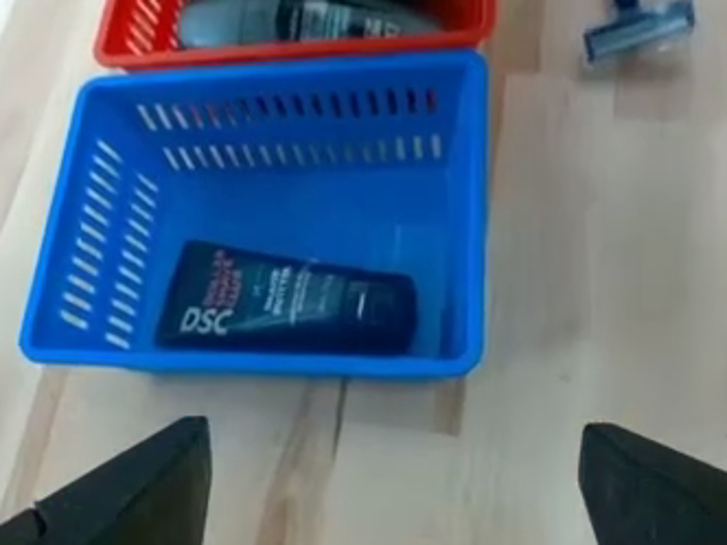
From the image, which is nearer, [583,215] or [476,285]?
[476,285]

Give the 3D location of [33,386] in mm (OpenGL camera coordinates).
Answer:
(-134, -46, -279)

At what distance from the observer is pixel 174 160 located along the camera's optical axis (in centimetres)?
29.1

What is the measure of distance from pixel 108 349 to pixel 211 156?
8.9 cm

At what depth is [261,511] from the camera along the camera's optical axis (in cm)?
24.3

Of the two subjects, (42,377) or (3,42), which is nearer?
(42,377)

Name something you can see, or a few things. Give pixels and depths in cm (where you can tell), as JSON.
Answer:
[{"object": "dark tube", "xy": [281, 303], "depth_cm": 25.3}, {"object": "blue basket", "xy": [281, 353]}]

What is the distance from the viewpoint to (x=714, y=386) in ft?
0.771

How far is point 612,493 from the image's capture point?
0.315 feet

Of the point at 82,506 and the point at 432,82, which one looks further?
the point at 432,82

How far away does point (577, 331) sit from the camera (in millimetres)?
251

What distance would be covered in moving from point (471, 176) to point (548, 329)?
66mm

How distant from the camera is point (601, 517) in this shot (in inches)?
3.92

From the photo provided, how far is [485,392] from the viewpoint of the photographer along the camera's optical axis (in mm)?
247

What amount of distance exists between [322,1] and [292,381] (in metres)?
0.149

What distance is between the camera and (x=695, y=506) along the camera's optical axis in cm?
7.8

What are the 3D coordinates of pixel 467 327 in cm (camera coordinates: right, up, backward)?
(2.9, -1.6, -20.2)
